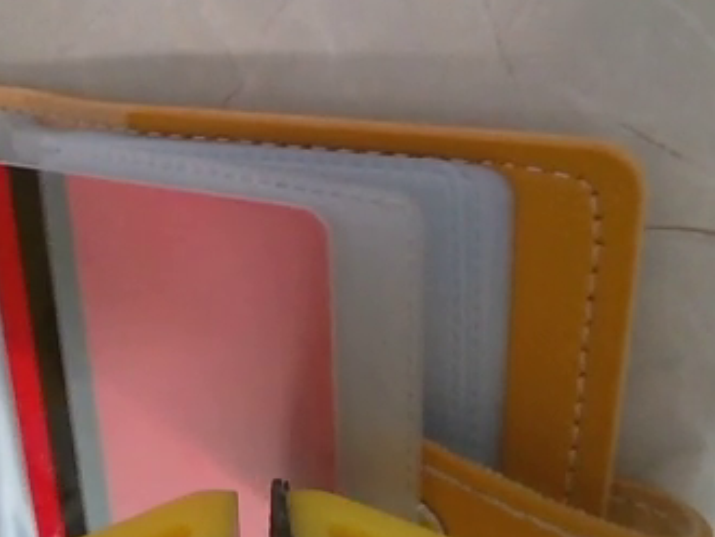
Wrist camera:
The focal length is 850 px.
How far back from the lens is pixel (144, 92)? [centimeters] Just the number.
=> 10.7
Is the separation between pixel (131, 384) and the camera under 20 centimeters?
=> yes
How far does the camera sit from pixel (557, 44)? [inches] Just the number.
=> 3.5
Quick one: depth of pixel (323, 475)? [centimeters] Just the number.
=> 10.1
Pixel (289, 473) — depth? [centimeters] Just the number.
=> 10.3
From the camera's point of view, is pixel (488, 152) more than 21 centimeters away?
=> no
